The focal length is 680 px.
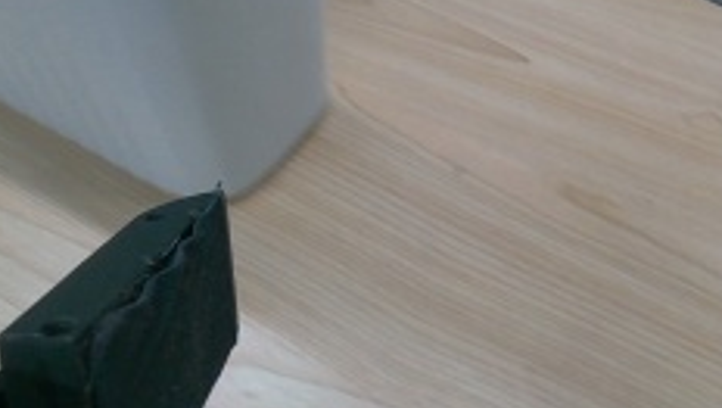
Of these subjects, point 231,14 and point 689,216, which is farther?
point 689,216

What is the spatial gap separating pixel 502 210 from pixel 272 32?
0.302 ft

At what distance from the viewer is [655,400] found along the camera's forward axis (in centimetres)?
18.2

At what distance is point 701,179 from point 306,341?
5.73 inches

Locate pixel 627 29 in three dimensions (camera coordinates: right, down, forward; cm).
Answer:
(11.2, -7.3, 27.1)

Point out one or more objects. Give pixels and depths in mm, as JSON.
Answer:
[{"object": "holder", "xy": [144, 10], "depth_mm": 157}]

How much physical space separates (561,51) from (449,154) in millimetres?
72

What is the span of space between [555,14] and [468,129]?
0.078 metres

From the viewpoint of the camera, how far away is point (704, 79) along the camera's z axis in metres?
0.253

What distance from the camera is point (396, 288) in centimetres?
20.6

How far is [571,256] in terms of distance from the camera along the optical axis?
21.0cm

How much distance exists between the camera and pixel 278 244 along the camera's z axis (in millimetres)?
217

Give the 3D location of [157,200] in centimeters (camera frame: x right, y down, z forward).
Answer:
(-6.5, -0.1, 22.9)

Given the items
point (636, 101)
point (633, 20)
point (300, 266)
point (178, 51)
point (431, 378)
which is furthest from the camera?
point (633, 20)

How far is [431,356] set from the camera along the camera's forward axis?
193 millimetres

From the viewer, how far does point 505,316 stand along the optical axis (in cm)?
19.9

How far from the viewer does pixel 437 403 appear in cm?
18.5

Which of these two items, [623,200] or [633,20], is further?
[633,20]
